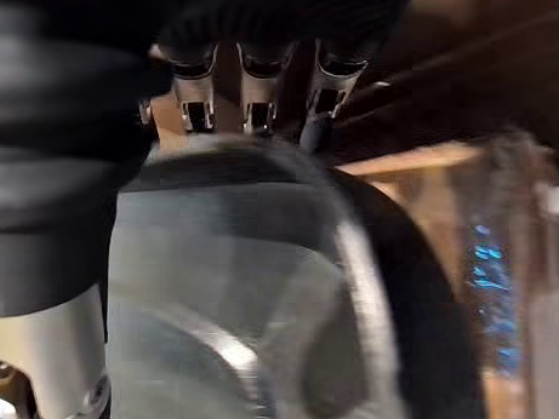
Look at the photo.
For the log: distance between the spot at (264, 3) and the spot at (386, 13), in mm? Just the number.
30

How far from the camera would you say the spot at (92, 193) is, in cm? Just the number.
5.6

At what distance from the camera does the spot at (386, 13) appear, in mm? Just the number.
89

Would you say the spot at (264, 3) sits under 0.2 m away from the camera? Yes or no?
yes

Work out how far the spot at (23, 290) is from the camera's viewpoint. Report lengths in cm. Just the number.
5.7

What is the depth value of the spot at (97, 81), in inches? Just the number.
1.9

